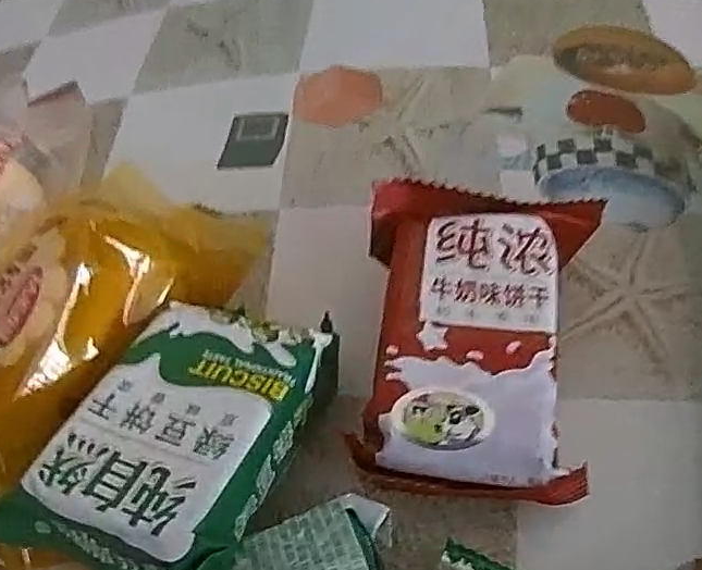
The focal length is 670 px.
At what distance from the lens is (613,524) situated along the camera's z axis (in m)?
0.142

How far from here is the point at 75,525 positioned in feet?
0.376

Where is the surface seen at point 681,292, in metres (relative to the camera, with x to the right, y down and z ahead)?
(0.092, -0.002, 0.172)

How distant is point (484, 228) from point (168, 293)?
0.077 metres

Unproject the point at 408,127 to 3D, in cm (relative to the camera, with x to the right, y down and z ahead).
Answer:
(1.8, -5.2, 21.4)

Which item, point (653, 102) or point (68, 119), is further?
point (68, 119)

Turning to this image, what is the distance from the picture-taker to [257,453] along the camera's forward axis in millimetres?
128

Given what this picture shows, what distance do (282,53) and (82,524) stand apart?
187mm

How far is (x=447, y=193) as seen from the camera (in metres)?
0.165

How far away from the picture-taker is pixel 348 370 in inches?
6.76

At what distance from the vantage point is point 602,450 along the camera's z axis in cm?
15.2

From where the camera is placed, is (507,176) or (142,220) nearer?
(142,220)

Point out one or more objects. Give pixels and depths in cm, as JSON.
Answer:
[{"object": "yellow cake packet", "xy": [60, 316], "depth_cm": 14.0}, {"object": "red milk biscuit packet", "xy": [468, 348], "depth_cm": 14.4}, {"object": "green biscuit pack", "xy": [163, 451], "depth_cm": 12.3}]

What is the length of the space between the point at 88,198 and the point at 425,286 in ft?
0.287

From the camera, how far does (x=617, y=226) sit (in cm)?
18.5

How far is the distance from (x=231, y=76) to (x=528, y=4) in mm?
117

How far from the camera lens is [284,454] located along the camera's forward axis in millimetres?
142
